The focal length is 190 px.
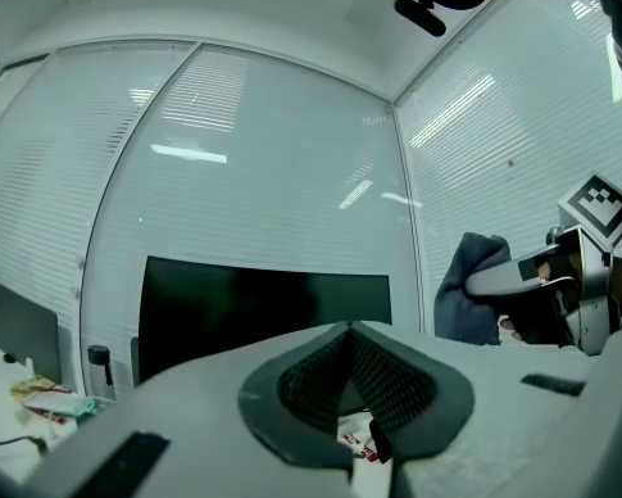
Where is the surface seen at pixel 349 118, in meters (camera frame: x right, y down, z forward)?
(0.191, -0.704, 0.890)

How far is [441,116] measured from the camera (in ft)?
2.27

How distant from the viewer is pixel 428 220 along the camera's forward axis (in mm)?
793

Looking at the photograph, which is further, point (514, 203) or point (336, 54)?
point (336, 54)

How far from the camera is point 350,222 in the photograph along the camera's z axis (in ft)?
2.52

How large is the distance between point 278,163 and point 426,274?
80.3 centimetres

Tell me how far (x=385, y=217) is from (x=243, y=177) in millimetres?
621

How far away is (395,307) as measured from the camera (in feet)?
2.46

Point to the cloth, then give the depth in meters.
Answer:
(464, 293), 0.158 meters

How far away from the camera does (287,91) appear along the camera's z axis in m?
0.80

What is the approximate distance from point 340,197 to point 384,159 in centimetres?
38.5

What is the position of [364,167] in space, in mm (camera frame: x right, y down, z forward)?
(253, -392, 848)

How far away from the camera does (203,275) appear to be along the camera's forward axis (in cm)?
40.9

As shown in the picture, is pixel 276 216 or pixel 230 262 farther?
pixel 276 216

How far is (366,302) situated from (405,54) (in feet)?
5.60

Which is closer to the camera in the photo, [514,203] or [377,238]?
[514,203]

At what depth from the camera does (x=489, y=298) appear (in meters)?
0.14

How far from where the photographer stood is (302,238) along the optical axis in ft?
2.29
